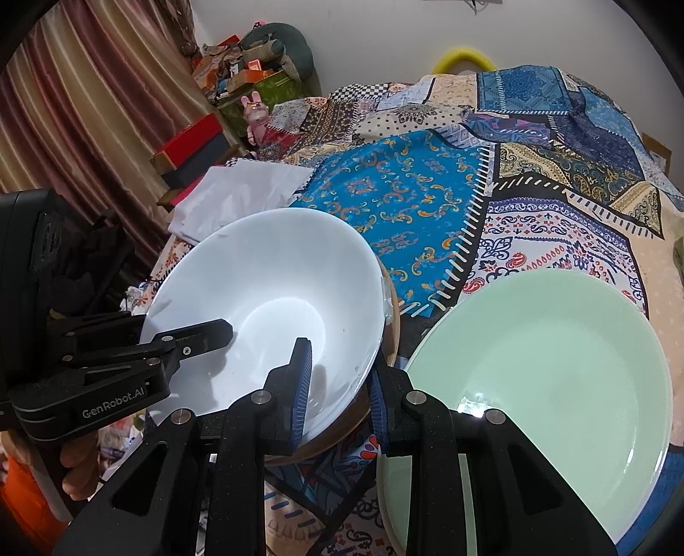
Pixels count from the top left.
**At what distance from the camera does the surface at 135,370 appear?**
Approx. 86mm.

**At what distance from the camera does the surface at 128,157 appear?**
Approx. 993mm.

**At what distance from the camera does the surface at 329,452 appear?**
Approx. 136mm.

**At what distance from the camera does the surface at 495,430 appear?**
Approx. 58mm.

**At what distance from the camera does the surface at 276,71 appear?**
Approx. 1172mm.

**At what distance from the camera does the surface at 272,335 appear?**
Approx. 163mm.

